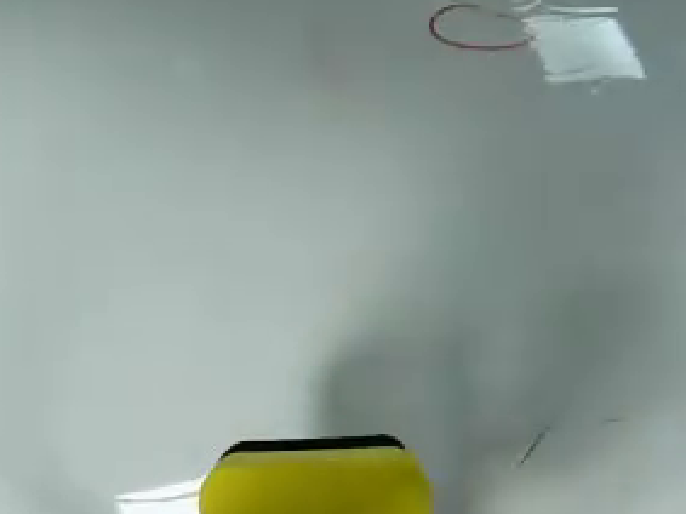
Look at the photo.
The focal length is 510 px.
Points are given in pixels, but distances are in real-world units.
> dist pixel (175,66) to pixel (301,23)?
Approx. 5 cm
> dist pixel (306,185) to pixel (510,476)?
Approx. 12 cm
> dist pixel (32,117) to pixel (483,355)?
Approx. 21 cm
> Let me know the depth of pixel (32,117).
Approx. 20 cm
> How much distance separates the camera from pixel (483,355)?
Approx. 17 cm
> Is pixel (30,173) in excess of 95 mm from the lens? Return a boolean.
True
